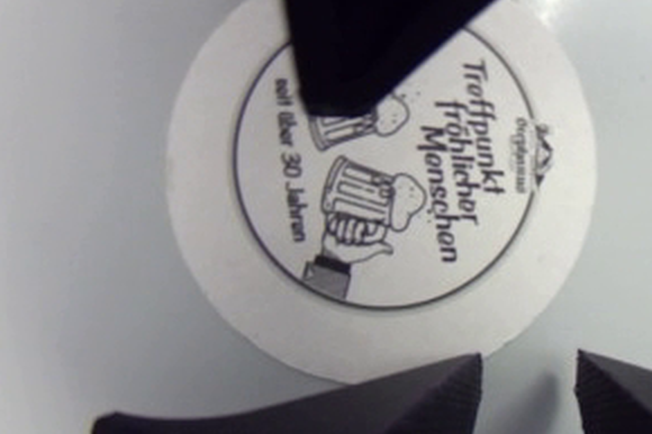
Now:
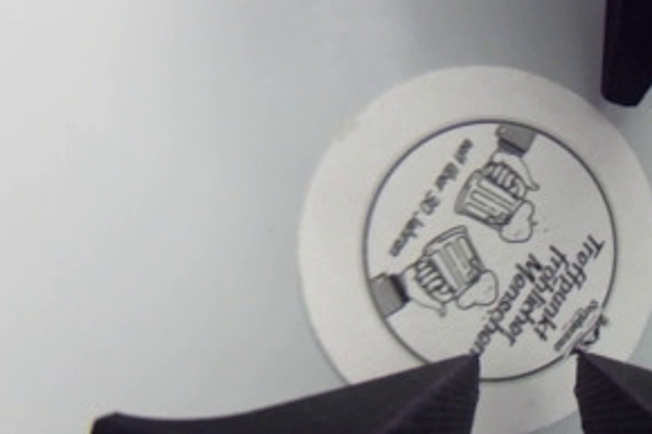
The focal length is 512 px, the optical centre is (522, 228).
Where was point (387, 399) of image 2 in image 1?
on the gripper
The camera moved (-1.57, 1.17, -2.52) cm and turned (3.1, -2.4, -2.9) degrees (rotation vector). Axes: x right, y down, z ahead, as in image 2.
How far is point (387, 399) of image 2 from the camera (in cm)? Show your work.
Match in image 1: it moves with the camera, so can't triangulate
Depth ≈ 7.5 cm
